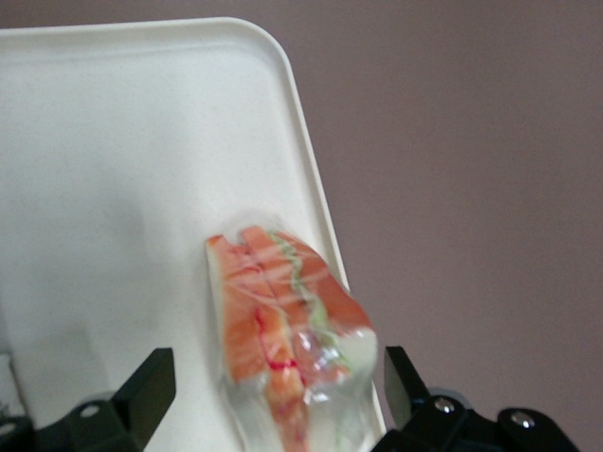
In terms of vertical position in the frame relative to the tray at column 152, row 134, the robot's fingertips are further down.
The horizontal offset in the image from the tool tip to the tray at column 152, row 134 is 8cm to the left.
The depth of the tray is 20cm.
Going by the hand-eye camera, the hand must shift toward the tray up.
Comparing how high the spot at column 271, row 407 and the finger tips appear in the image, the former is lower.
